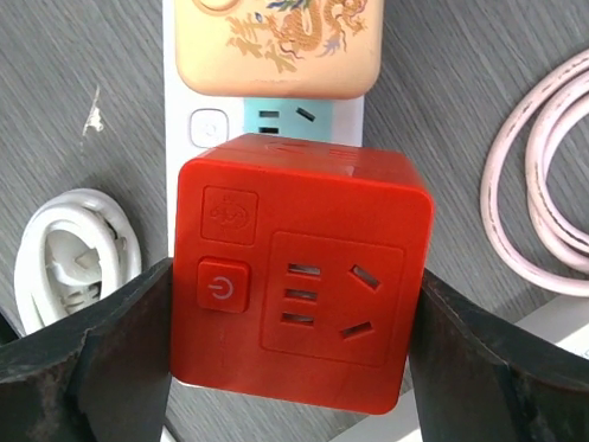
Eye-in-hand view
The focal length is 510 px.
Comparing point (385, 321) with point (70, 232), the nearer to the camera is point (385, 321).
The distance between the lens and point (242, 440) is 10.5 in.
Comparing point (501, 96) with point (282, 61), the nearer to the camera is point (282, 61).
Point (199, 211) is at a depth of 4.7 in.
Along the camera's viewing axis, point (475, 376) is 3.3 in out.
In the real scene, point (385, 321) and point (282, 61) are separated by 2.9 in, point to point.
